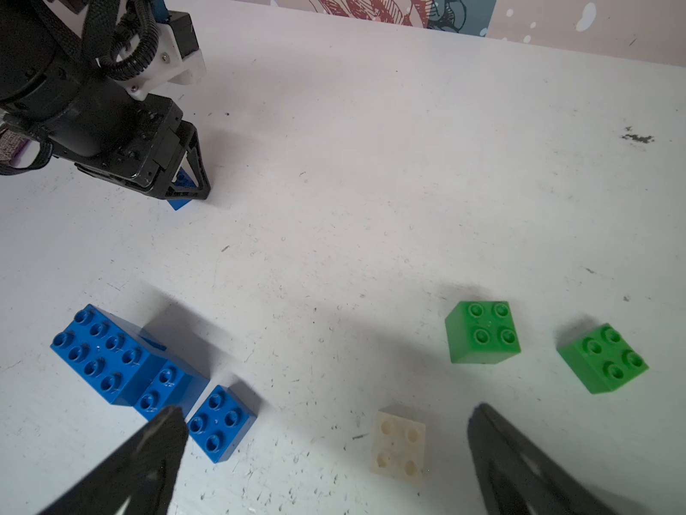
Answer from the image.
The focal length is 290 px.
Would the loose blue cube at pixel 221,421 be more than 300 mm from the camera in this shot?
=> No
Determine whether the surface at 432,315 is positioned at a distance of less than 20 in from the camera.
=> Yes
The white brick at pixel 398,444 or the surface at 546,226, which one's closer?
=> The white brick at pixel 398,444
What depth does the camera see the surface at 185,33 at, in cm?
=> 23.7 cm
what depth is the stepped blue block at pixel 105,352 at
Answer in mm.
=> 174 mm
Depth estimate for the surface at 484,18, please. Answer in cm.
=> 43.0 cm
